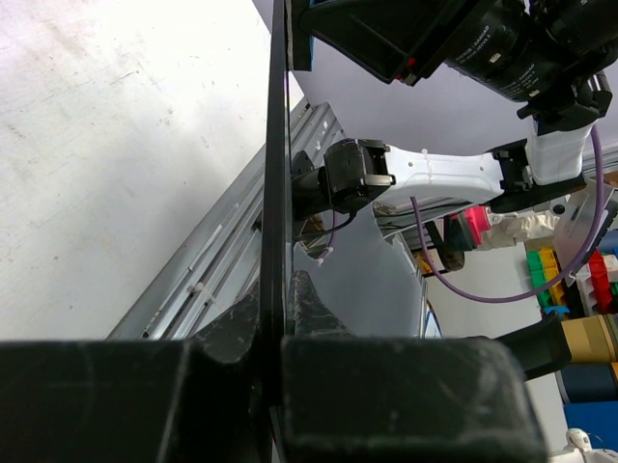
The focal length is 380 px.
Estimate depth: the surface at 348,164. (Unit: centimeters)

48.2 cm

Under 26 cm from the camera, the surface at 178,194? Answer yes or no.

no

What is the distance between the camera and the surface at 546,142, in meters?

0.395 m

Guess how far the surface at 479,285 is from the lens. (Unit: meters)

2.707 m

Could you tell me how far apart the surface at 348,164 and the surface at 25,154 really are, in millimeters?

335 mm

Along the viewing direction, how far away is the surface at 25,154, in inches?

10.9 in

